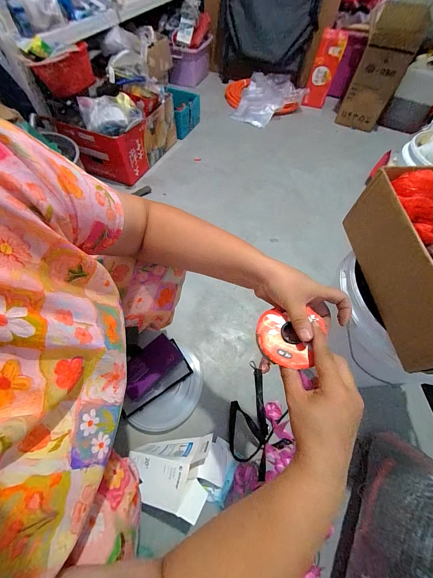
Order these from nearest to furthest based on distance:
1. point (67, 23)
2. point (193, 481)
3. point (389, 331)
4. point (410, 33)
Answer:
1. point (389, 331)
2. point (193, 481)
3. point (67, 23)
4. point (410, 33)

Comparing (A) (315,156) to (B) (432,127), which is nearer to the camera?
(B) (432,127)

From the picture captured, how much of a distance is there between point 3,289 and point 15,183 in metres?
0.079

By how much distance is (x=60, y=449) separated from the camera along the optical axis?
19.4cm

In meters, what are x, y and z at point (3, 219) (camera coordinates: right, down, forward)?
(-0.155, -0.051, 0.162)

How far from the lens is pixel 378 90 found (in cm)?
138.3

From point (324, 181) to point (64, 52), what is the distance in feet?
4.060

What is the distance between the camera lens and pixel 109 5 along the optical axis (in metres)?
1.097

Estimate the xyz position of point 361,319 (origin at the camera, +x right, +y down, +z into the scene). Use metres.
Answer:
(0.268, 0.055, 0.415)

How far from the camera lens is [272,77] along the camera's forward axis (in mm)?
1594

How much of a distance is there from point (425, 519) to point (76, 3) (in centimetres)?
208.3

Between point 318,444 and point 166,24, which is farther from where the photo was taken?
point 166,24

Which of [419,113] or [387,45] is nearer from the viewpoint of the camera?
[387,45]

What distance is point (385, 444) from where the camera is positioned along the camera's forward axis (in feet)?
1.821

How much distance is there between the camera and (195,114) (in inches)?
52.93

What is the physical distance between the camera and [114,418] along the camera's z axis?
24.6cm

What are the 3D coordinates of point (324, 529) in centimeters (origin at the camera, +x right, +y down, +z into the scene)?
(9.4, 20.8, 19.5)

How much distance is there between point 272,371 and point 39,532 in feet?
2.019

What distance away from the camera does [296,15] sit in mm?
1609

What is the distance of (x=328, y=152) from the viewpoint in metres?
1.314

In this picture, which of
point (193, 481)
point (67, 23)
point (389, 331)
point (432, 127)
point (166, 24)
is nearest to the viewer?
point (389, 331)

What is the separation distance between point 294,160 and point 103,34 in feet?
3.782

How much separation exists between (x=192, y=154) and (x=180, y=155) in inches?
2.78
